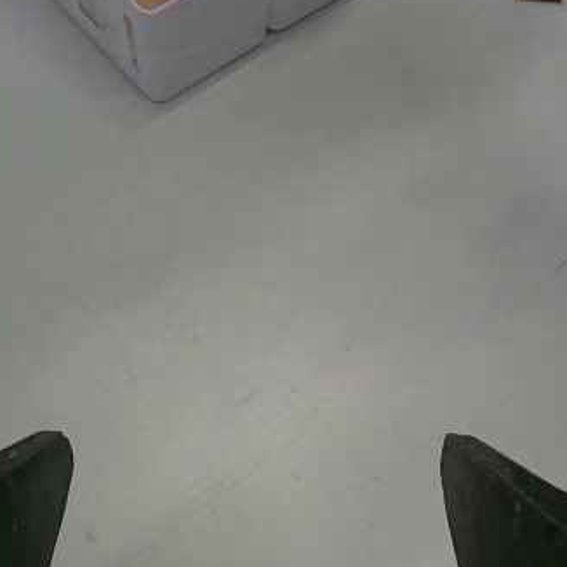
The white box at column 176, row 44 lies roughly 31.0 centimetres from the fingertips.
